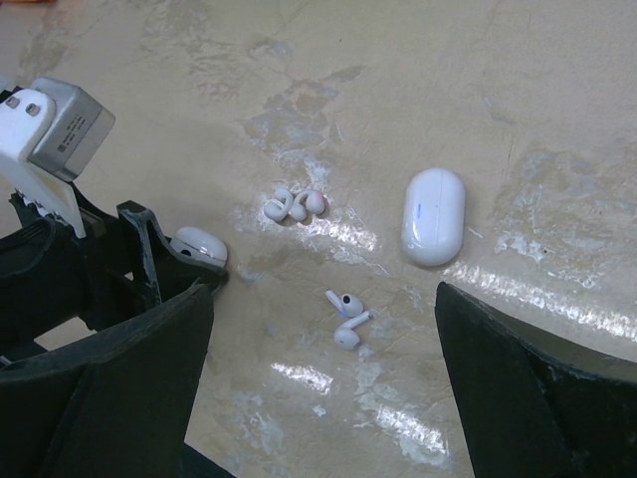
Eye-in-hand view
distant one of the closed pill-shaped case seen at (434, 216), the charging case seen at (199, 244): the charging case
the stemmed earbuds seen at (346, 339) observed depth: 27.0 cm
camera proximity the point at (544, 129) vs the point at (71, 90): the point at (71, 90)
